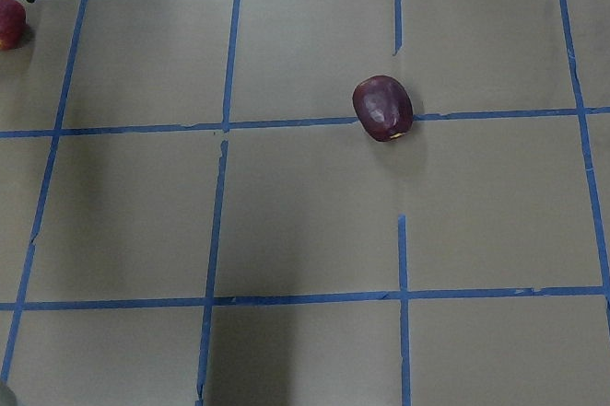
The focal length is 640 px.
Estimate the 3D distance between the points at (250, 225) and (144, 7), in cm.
39.6
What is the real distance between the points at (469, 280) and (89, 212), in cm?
50.4
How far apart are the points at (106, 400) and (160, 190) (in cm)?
26.1
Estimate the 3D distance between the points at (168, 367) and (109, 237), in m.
0.19
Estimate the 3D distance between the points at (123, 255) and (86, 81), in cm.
27.5
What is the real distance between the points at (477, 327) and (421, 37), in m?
0.41
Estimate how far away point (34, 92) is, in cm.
93.8
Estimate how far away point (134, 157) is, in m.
0.88
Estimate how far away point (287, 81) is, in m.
0.92
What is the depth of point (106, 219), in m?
0.84
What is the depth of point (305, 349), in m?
0.77
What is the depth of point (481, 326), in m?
0.77
